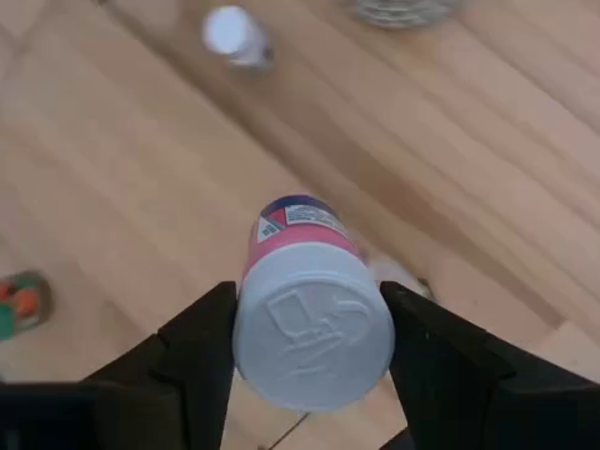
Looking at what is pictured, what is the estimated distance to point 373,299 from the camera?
9.2 cm

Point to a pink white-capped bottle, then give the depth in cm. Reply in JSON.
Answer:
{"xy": [309, 306], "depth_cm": 9.1}

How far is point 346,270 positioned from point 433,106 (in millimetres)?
281

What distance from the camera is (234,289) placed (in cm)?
10.0

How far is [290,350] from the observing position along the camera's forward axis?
9.2 centimetres

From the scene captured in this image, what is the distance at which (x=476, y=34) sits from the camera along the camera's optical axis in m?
0.325

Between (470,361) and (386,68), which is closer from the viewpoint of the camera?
(470,361)

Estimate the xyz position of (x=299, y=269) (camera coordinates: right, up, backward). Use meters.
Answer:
(0.000, -0.010, -0.094)

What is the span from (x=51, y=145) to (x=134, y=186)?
0.094 m

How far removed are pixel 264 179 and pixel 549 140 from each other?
22.4 centimetres

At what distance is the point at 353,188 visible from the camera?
1.168 feet

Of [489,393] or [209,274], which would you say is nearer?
[489,393]

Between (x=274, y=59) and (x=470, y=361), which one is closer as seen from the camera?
(x=470, y=361)

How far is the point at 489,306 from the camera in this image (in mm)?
346

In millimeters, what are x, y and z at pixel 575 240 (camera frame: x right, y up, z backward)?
(216, -12, -328)

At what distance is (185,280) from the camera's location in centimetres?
34.8

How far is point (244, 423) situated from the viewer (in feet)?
1.155

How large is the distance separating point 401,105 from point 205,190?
178 millimetres
